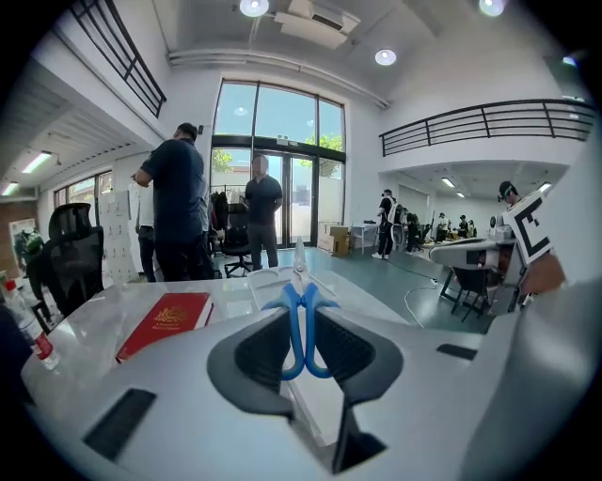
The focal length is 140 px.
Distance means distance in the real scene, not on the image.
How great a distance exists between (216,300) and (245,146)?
10.819 feet

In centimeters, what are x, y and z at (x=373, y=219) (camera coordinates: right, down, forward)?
(220.3, -68.3, 403.5)

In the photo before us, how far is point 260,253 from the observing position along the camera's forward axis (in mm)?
1822

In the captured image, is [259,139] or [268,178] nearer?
[268,178]

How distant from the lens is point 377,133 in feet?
11.41

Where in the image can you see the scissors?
[301,324]

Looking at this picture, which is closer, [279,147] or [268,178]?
[268,178]

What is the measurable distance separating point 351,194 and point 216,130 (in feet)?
11.76

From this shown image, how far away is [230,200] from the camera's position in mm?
2491

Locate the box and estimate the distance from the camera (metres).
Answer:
[279,279], 0.433 metres

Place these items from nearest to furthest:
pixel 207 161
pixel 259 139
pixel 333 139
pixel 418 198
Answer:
pixel 207 161, pixel 259 139, pixel 333 139, pixel 418 198

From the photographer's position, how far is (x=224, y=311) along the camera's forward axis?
0.38m

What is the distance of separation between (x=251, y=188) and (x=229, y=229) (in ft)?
3.29

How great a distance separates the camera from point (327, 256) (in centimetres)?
316.5

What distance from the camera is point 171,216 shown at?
0.70m

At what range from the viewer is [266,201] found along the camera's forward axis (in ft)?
5.21

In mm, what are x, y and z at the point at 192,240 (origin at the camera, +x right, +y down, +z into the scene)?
(-767, -6, 865)

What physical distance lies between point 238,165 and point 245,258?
201.3 centimetres

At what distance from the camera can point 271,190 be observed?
156.2 cm
